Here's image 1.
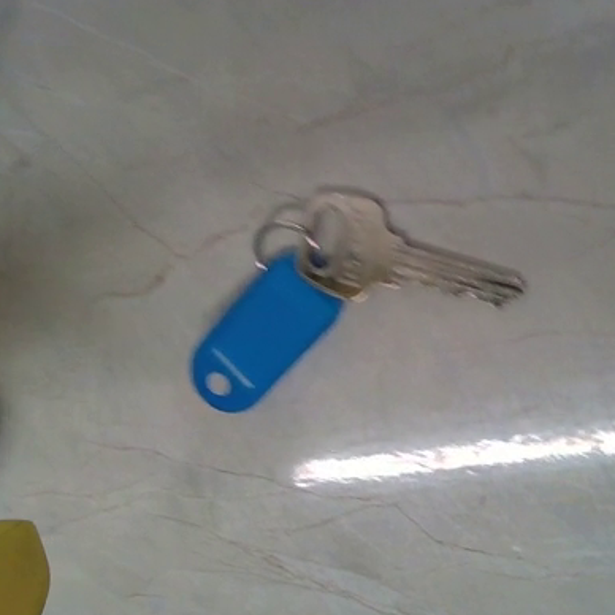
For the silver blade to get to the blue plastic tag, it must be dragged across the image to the left.
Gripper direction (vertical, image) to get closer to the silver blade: up.
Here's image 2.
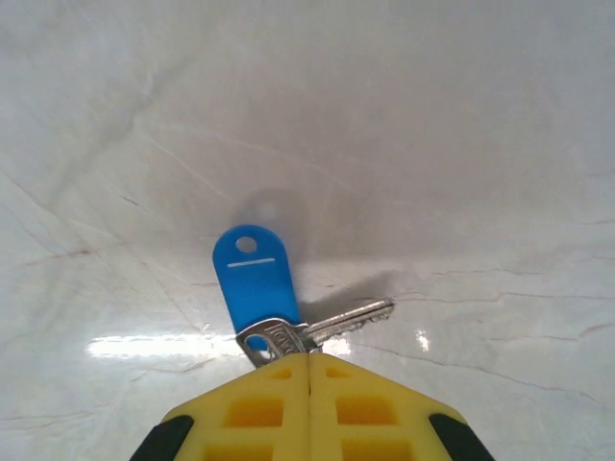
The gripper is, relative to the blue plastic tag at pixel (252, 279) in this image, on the right.
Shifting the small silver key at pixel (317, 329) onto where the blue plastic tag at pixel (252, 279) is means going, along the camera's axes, 21 millimetres to the left, 18 millimetres up and 10 millimetres back.
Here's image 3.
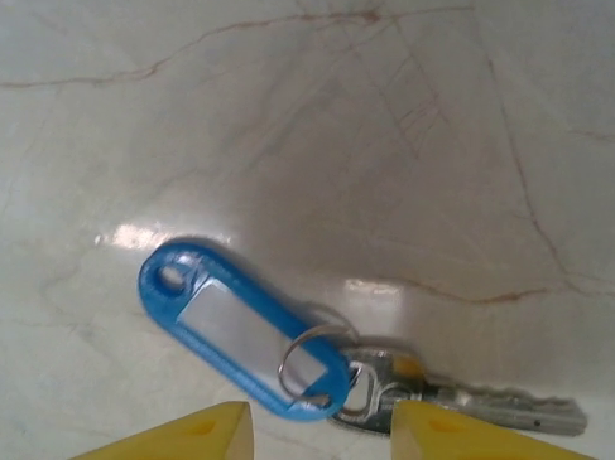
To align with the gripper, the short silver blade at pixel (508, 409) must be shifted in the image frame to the left.
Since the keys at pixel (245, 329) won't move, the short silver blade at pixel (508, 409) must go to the left in the image to meet it.
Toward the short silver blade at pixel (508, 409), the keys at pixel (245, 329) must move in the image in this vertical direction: down.
